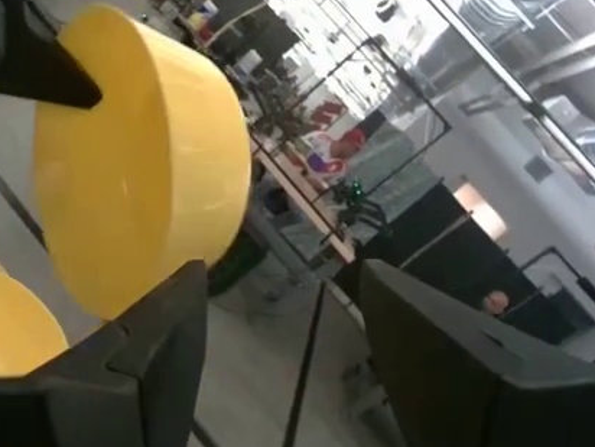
Robot, how far are your fingertips from the yellow bowl @ x=140, y=158? (Unit: cm) No need to be exact. Leave out the unit. 9
